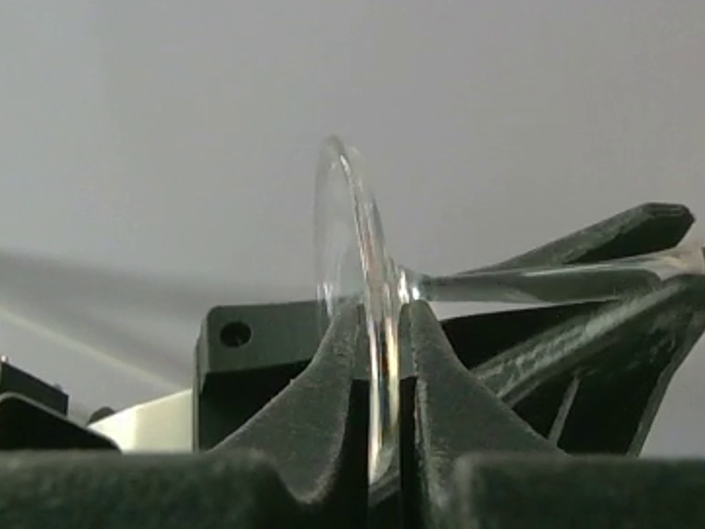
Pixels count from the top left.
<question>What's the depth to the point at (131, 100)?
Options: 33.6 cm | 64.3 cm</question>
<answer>64.3 cm</answer>
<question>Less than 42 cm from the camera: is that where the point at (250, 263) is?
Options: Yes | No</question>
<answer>No</answer>
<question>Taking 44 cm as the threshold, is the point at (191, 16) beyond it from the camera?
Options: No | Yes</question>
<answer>Yes</answer>
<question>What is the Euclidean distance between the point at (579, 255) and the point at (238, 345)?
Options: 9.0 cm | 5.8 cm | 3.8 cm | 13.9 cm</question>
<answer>9.0 cm</answer>
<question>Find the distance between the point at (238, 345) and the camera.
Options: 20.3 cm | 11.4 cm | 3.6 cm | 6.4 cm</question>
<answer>20.3 cm</answer>
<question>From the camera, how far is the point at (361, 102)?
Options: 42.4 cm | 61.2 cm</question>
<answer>61.2 cm</answer>
